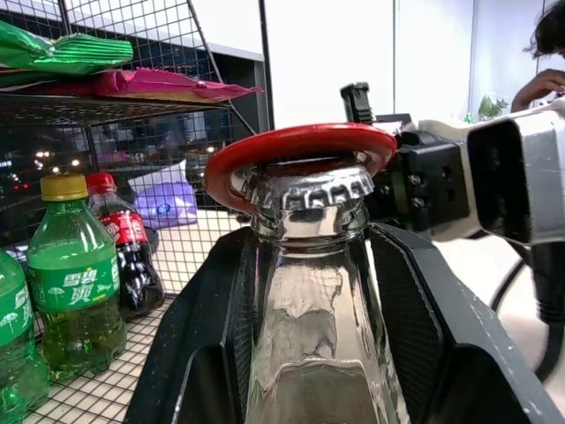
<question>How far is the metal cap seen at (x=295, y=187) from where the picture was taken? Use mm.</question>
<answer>The metal cap seen at (x=295, y=187) is at a depth of 75 mm.</answer>
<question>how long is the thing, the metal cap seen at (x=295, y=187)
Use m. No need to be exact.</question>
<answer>The length of the metal cap seen at (x=295, y=187) is about 0.03 m.</answer>
